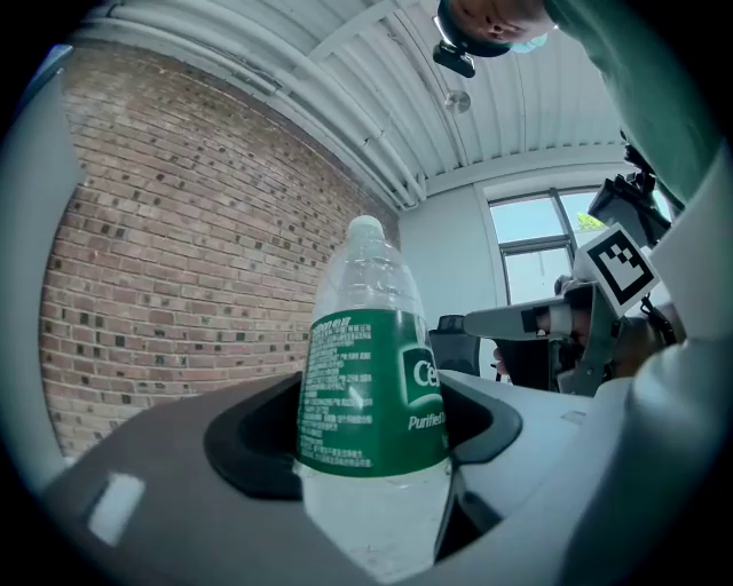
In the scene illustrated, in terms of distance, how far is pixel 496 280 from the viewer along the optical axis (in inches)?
58.43

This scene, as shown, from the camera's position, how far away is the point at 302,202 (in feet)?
3.434

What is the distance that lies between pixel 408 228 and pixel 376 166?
3.103 ft

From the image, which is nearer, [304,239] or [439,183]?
[304,239]

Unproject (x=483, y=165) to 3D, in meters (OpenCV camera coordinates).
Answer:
(1.382, -1.480, 1.529)

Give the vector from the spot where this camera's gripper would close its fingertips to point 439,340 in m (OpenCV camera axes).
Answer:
(0.659, 0.399, 1.366)

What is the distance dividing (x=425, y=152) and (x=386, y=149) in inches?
27.89

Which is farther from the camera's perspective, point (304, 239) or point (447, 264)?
point (447, 264)

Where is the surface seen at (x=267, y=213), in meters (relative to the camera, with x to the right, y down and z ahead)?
(-0.553, -0.437, 0.847)

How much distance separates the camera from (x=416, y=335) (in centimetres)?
7.3

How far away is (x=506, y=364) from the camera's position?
0.147 meters

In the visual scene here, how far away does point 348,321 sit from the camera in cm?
7.0

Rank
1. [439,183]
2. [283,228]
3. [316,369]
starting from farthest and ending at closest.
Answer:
[439,183] > [283,228] > [316,369]

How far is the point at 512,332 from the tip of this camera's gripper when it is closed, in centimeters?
12.5

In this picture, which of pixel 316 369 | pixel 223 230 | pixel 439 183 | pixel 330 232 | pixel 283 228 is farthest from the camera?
pixel 439 183

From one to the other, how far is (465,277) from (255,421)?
1975 mm

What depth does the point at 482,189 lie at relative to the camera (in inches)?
63.82

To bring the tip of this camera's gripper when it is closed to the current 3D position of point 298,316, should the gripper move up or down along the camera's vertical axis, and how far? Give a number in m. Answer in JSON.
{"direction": "down", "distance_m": 0.096}

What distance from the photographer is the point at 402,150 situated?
62.47 inches

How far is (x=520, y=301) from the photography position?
1.525 metres

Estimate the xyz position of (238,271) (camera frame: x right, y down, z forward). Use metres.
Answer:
(-0.611, -0.093, 0.719)

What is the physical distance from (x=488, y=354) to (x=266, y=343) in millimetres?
1922

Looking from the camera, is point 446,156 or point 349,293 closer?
point 349,293

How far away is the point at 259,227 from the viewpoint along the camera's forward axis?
81.0 centimetres

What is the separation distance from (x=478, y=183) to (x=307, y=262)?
2116 millimetres

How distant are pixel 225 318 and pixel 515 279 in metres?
2.506

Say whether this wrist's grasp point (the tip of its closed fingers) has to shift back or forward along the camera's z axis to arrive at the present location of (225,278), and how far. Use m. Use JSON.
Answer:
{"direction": "forward", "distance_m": 0.555}
